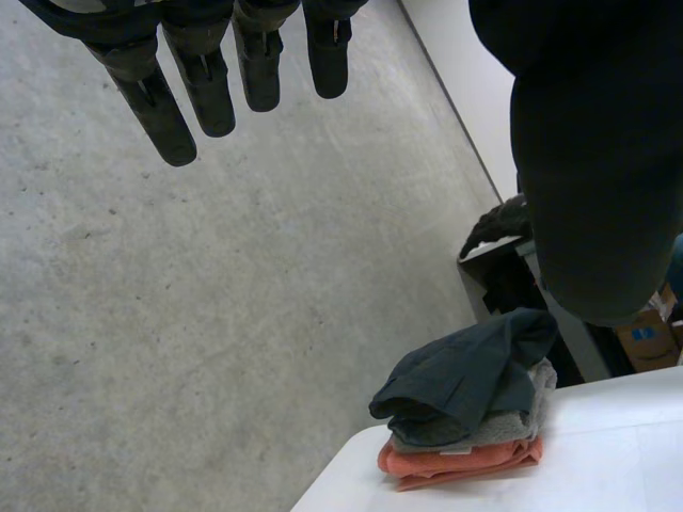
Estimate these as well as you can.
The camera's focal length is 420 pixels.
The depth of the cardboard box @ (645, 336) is 1.593 metres.
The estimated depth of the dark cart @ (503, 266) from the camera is 1.856 metres.
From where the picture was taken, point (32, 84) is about 0.672 metres away.
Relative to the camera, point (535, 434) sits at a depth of 0.515 metres.
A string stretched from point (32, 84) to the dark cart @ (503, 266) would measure 1.725 metres.
